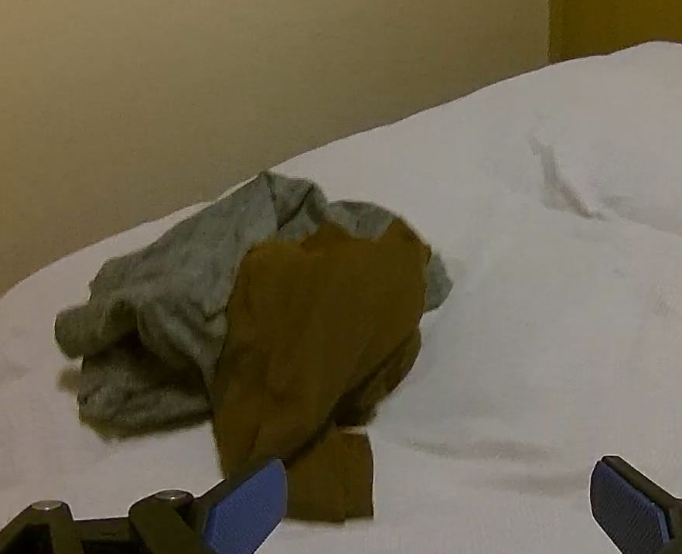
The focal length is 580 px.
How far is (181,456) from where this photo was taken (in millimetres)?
340

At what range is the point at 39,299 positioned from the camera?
0.493 metres

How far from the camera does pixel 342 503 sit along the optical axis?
0.297m

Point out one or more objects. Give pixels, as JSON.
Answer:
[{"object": "cream wall", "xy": [54, 42]}]

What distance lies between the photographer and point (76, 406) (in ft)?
1.273

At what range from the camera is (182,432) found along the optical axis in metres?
0.355

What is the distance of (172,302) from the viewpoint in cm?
33.2

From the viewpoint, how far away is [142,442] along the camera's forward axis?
354mm

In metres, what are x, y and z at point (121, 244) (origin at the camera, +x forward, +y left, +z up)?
(0.523, 0.215, 0.035)

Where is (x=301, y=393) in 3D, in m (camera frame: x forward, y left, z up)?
(0.303, 0.022, -0.062)

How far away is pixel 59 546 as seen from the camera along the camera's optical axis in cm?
6.9
